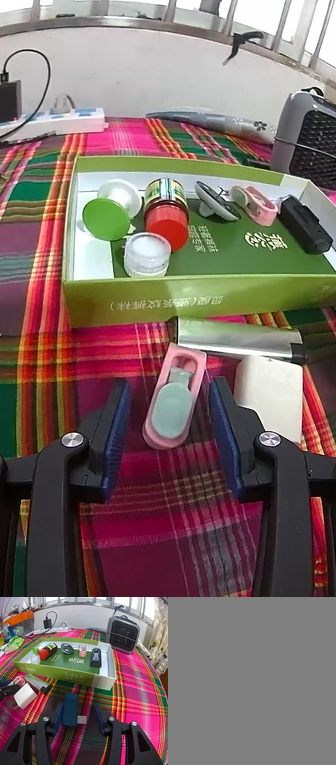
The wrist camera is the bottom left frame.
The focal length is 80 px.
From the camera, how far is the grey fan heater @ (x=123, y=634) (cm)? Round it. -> About 21 cm.
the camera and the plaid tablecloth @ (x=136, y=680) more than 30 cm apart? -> no
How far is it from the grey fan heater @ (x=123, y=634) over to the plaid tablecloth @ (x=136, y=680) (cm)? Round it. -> Just about 16 cm.
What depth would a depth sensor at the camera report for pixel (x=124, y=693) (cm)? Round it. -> It's about 15 cm away.
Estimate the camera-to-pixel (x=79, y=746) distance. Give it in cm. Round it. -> Estimated at 8 cm.
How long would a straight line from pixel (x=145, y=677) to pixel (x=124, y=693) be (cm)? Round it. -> 12 cm
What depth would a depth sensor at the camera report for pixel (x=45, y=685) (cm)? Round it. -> It's roughly 13 cm from the lens.
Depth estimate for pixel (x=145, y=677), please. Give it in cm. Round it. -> 19 cm.
